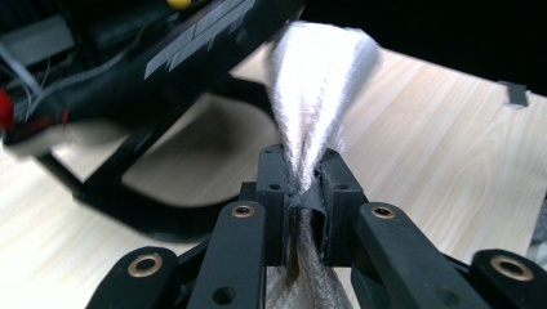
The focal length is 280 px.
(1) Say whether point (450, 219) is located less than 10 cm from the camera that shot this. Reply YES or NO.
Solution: NO.
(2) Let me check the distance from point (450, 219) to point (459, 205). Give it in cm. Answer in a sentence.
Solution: distance from point (450, 219) to point (459, 205) is roughly 2.1 cm
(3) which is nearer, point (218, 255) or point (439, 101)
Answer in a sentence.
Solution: Of point (218, 255) and point (439, 101), the camera is closer to point (218, 255).
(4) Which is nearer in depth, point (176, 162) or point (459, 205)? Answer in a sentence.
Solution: Looking at point (176, 162) and point (459, 205), the camera sits closer to point (459, 205).
